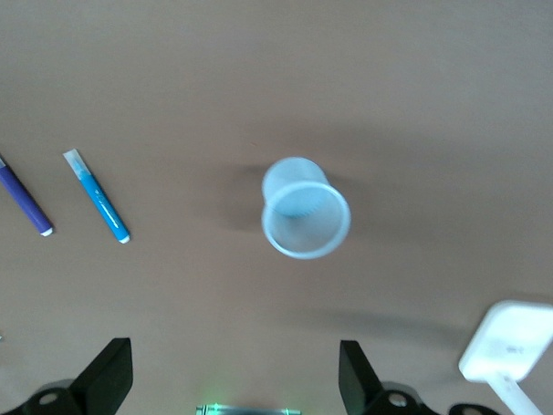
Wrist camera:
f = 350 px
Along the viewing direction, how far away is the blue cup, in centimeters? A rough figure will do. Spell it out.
forty-six centimetres
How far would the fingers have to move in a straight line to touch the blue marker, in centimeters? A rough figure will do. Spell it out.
thirty-five centimetres
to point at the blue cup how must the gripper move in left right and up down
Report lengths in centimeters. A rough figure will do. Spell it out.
right by seven centimetres; up by three centimetres
